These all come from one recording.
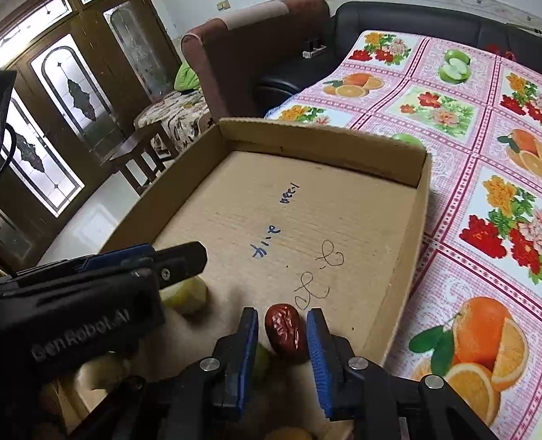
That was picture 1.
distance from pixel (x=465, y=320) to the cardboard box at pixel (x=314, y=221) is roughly 0.122 meters
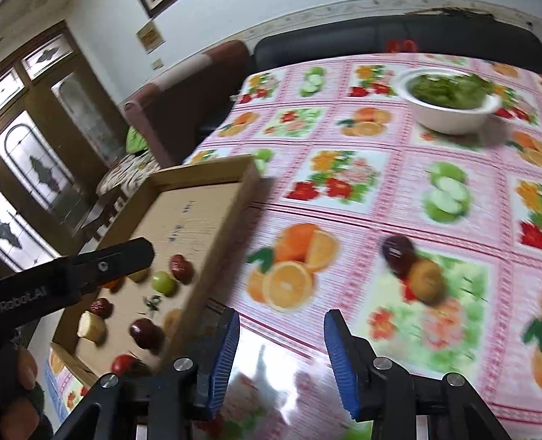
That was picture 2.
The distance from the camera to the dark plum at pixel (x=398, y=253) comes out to 0.165 meters.
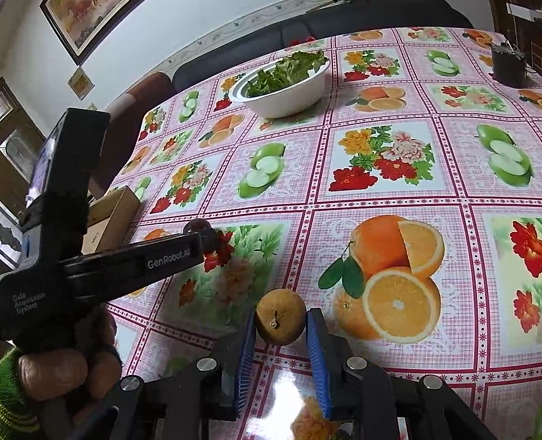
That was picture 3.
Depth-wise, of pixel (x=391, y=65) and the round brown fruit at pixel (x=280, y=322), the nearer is the round brown fruit at pixel (x=280, y=322).
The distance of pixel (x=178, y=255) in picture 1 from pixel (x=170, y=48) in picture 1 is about 3.361 meters.
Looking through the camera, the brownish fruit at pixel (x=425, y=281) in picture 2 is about 0.142 meters away.
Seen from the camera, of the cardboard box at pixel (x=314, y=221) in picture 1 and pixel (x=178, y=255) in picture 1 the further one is the cardboard box at pixel (x=314, y=221) in picture 1.
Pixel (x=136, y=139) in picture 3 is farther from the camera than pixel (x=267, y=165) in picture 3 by 1.135 meters.
